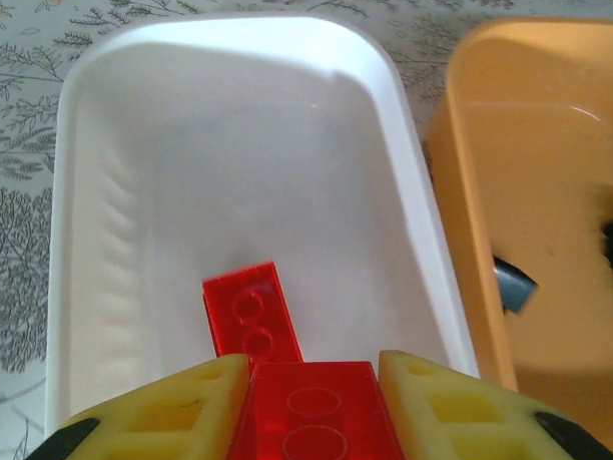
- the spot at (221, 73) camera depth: 227 mm
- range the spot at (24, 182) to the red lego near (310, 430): 242 mm
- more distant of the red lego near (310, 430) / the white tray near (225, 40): the white tray
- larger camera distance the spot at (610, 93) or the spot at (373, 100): the spot at (610, 93)
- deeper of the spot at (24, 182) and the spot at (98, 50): the spot at (24, 182)
